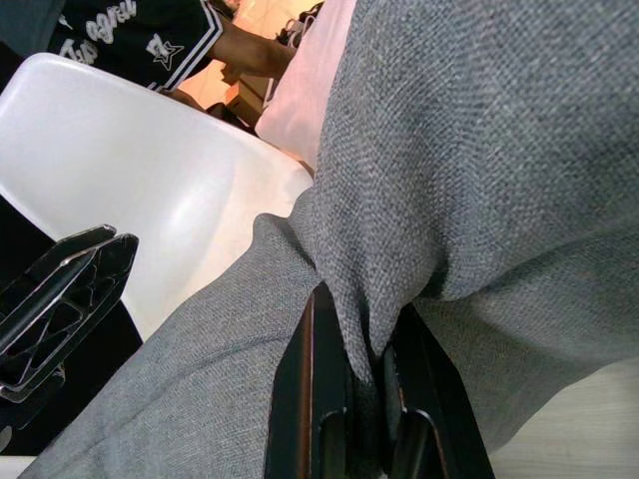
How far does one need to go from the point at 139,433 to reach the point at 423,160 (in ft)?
0.42

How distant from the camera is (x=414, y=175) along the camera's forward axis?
0.07 m

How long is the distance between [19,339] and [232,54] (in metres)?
0.84

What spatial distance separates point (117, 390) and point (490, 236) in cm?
14.8

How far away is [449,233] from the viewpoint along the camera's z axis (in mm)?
71

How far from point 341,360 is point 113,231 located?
14.8 cm

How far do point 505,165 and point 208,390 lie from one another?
0.10m

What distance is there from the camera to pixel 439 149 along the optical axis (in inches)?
2.54

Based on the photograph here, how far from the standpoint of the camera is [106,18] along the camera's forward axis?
0.77m

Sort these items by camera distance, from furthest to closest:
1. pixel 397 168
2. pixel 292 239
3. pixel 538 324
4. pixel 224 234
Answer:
pixel 224 234
pixel 292 239
pixel 538 324
pixel 397 168

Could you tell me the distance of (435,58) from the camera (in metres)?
0.06

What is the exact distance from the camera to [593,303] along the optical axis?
8.8cm

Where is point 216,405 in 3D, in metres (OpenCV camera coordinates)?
(-0.030, 0.048, 0.112)

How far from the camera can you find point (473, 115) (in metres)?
0.06

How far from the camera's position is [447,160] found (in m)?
0.06

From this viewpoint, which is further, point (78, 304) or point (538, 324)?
point (78, 304)

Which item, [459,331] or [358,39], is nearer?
[358,39]

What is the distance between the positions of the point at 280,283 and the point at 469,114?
78 millimetres

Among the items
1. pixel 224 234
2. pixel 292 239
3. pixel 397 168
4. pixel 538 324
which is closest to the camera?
pixel 397 168

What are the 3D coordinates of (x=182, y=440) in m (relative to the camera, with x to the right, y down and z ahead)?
(-0.040, 0.059, 0.115)

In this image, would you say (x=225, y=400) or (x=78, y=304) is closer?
(x=225, y=400)

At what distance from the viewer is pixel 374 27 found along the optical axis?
64 mm

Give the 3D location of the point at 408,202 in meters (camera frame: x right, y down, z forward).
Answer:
(0.014, -0.005, 0.067)
